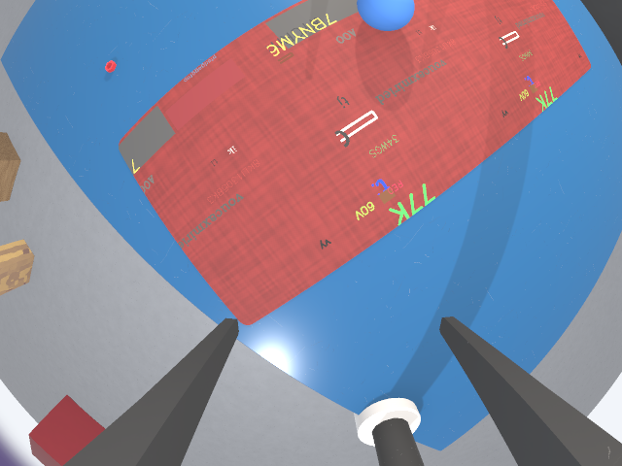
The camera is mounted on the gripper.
| the nut at pixel [111, 65] → the ball at pixel [386, 13] length | 31.5 cm |
| dist the surface at [281, 449] to the surface at [113, 23] | 202.2 cm |
| deeper object, the nut at pixel [111, 65] vs the surface at [302, 443] | the surface at [302, 443] |
